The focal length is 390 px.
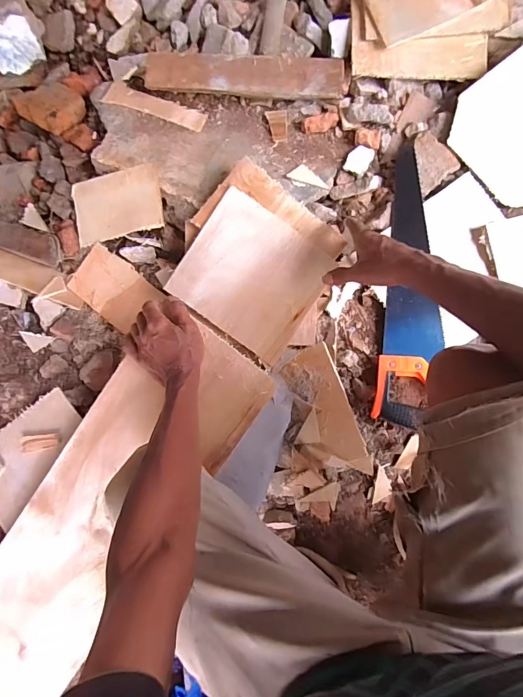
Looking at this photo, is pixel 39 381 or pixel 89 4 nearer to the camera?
pixel 39 381

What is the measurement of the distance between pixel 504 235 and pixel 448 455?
1.279 ft

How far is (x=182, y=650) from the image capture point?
0.414 meters

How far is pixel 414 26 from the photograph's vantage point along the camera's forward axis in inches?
23.77

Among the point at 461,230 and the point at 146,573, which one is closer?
the point at 146,573

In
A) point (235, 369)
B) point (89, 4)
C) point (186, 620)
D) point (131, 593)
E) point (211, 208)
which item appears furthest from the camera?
point (89, 4)

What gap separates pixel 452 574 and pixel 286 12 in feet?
2.837

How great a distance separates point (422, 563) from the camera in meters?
0.430

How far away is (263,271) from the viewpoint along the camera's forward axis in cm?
60.4

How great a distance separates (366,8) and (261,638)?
868mm

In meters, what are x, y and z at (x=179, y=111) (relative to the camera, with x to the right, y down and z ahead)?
(-0.145, -0.421, 0.691)

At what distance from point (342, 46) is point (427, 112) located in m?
0.174

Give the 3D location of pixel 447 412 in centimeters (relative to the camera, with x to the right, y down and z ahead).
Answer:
(18.7, 6.4, 39.0)

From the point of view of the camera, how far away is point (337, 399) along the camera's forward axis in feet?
2.054

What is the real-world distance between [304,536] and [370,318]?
1.284 ft

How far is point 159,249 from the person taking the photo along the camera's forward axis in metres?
0.666

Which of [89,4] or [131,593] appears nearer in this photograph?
[131,593]

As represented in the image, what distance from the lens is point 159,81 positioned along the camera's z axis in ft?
2.173

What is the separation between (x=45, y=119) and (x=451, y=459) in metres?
0.851

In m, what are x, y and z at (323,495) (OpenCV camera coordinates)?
(0.104, 0.248, 0.656)

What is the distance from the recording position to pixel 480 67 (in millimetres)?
611

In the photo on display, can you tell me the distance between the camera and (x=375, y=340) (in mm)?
627

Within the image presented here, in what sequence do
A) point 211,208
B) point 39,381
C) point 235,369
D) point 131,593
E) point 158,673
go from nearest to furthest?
point 158,673, point 131,593, point 235,369, point 211,208, point 39,381
